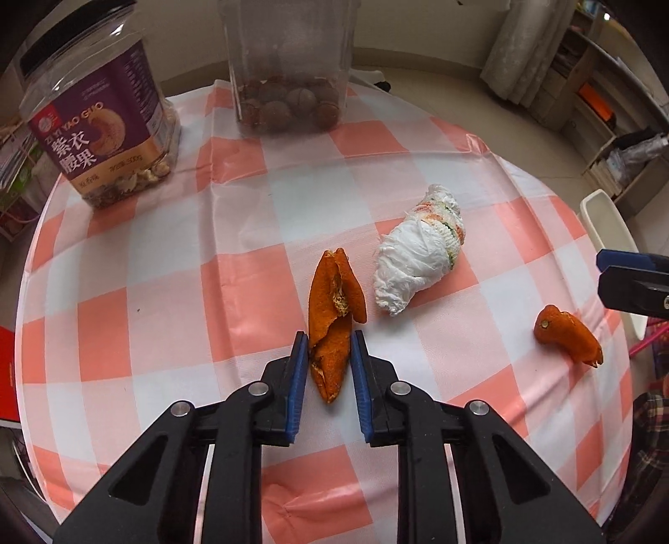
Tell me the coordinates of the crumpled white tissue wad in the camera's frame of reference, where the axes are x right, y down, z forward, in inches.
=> [1.8, -0.5, 4.7]
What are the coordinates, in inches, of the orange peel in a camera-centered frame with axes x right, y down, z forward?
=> [0.1, 0.7, 4.6]
